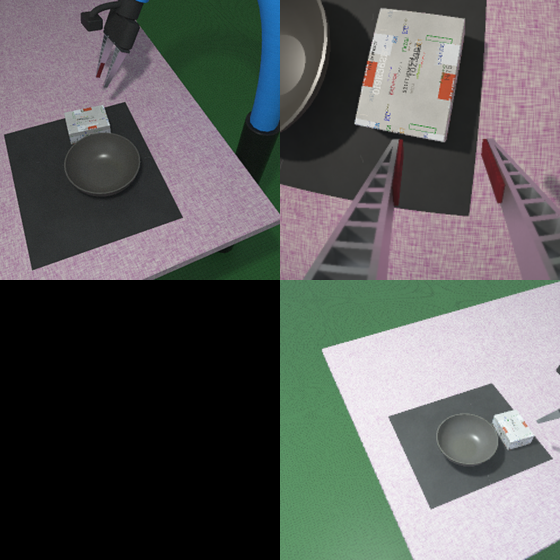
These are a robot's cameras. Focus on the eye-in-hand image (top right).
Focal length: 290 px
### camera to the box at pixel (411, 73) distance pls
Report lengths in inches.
8.9 in

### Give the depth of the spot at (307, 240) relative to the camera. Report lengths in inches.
11.1 in

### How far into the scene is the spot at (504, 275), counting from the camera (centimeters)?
25.7 cm

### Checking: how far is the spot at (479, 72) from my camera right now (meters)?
0.258 m

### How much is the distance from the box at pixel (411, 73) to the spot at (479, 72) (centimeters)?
7.0 cm

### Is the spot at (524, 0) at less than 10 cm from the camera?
no

